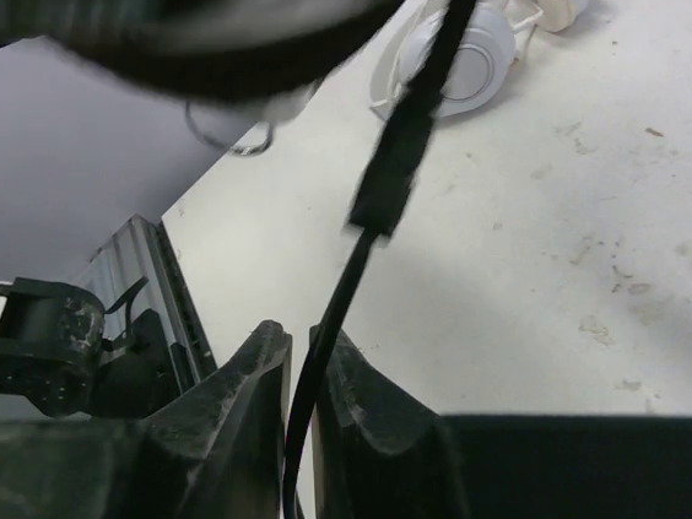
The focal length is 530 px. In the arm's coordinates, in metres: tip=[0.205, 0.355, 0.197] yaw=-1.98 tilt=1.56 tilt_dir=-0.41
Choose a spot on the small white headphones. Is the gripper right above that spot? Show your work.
Small white headphones: at (541, 0)
Where the gripper would land: (515, 498)
Error right in the image ≈ 0.118 m
Error up in the image ≈ 0.324 m
Image right, in the arm's axes = (cos(yaw), sin(yaw)) = (cos(-1.98), sin(-1.98)) = (-0.398, -0.917)
Image up, in the arm's axes = (-sin(yaw), cos(yaw)) = (0.917, -0.398)
Move = error right · image right + error up · image up = 0.118 · (-0.398, -0.917) + 0.324 · (0.917, -0.398) = (0.250, -0.237) m
Goal = tip + move = (0.205, 0.355) + (0.250, -0.237) = (0.455, 0.118) m
Length of the move = √(0.250² + (-0.237)²) = 0.344 m
Lined up (within 0.02 m)? 0.344 ≥ 0.02, so no
